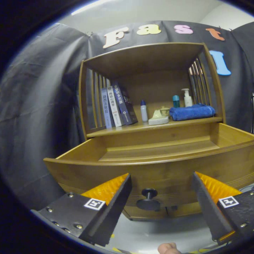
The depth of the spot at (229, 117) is 63.4 cm.
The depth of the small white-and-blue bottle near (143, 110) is 64.1 cm.
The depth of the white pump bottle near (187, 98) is 56.8 cm.
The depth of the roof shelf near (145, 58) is 49.5 cm.
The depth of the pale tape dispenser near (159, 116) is 40.9 cm.
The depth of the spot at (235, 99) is 59.3 cm.
